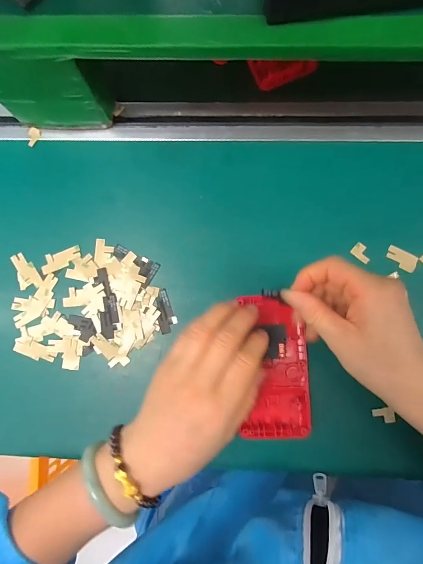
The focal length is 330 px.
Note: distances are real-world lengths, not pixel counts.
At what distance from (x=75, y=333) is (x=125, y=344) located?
4.9cm

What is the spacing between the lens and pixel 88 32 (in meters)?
0.228

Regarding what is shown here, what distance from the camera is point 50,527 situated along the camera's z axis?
0.263 metres

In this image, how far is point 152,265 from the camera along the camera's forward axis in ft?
1.040

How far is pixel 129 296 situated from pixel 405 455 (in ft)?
0.900

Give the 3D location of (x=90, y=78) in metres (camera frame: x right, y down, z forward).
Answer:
(-0.099, -0.166, 0.273)

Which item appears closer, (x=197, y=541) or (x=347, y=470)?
(x=197, y=541)

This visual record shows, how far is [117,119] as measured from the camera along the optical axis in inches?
13.16

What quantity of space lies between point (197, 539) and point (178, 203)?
47.9 centimetres

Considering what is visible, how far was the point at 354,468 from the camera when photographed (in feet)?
0.980

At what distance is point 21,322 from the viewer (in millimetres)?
319

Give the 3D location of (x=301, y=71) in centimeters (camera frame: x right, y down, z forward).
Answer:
(8.6, -20.3, 32.2)

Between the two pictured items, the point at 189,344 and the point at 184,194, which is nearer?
the point at 189,344

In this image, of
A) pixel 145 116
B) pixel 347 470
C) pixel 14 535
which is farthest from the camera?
pixel 145 116

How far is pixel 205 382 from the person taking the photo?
221 millimetres

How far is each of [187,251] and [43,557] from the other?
47.1cm

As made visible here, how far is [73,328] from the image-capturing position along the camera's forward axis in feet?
1.033

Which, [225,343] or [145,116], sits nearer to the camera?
[225,343]

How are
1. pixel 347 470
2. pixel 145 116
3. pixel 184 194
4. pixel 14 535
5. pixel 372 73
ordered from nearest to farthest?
pixel 14 535
pixel 347 470
pixel 145 116
pixel 372 73
pixel 184 194

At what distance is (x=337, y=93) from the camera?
430 mm

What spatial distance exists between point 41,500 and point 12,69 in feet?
1.110

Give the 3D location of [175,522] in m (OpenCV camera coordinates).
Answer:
(-0.029, 0.192, 0.267)

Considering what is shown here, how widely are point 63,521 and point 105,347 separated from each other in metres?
0.140
